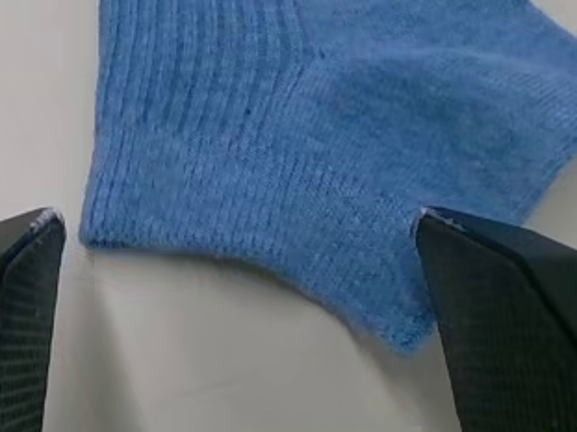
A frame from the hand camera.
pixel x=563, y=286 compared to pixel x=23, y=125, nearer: pixel x=563, y=286
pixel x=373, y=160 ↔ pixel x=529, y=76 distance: 3 cm
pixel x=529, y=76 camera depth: 12 cm
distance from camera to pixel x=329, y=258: 12 cm
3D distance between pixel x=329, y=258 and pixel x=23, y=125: 6 cm
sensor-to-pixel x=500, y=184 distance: 12 cm
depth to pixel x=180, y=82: 12 cm
